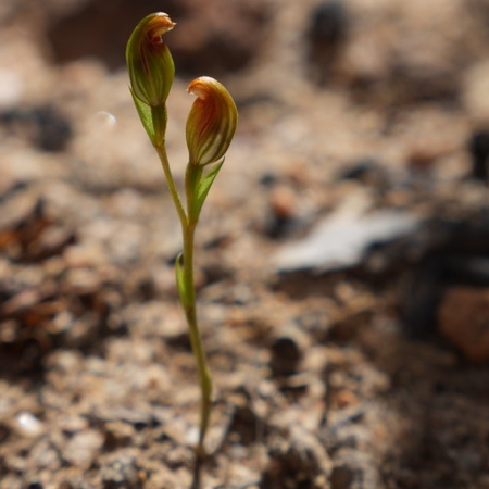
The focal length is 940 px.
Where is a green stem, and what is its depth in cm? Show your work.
Pixel: (190, 287)
Edge pixels: (163, 139), (201, 455)
Size in pixels = √((201 - 163)² + (455 - 139)²) = 318 px
Physical size ≈ 3.3 cm
Distance = focal length × physical size / size in pixels = 940 × 3.3 / 318 = 9.8 cm
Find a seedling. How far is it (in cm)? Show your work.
Pixel: (199, 168)
Edge pixels: (162, 12), (202, 455)
Size in pixels = √((202 - 162)² + (455 - 12)²) = 445 px
Physical size ≈ 4.1 cm
Distance = focal length × physical size / size in pixels = 940 × 4.1 / 445 = 8.7 cm
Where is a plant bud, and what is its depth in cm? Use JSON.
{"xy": [150, 61], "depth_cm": 8.5}
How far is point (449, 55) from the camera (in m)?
0.154
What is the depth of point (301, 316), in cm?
11.9
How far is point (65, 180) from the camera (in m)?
0.136
